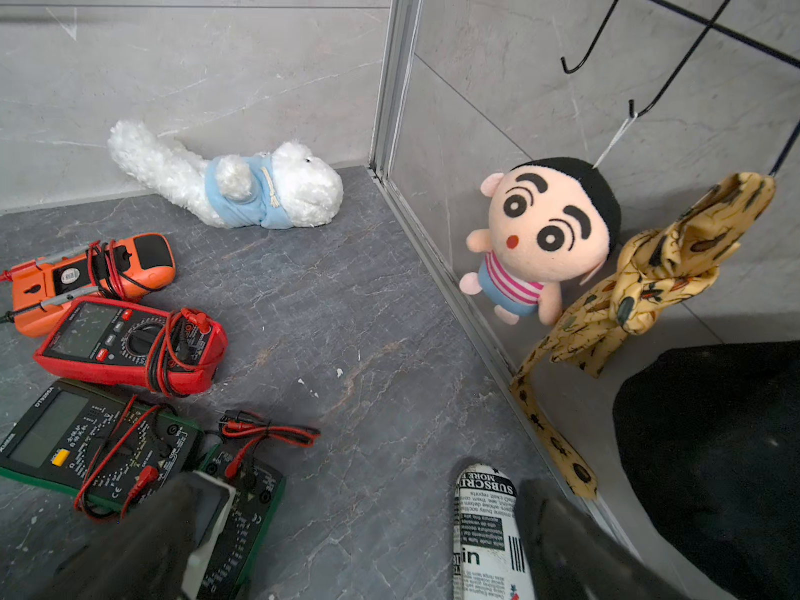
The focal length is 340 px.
### If you counted objects on each side of the photo's vertical midline, which side's count, right or left, would leave out the orange meter near (92, 275)?
Right.

### If I draw an arrow from the gripper to the orange meter near (92, 275), does it point right or left?
Left.

### If the image were cropped to keep only x >= width / 2, would the red meter near (129, 343) be cut out?
Yes.

